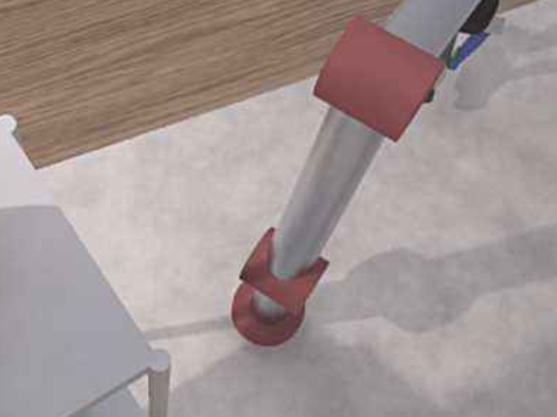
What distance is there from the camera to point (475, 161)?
1.219m

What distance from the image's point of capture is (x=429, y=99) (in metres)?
1.162

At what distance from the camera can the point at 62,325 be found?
0.467 m

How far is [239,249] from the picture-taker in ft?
3.630

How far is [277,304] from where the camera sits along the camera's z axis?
0.951 metres

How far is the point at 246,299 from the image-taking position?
40.91 inches

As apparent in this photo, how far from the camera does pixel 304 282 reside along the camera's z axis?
89.1 centimetres

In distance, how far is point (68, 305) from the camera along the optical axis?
1.551 ft

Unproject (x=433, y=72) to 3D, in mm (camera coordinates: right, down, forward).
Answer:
(116, -102, 640)

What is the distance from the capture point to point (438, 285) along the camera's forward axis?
1126 millimetres
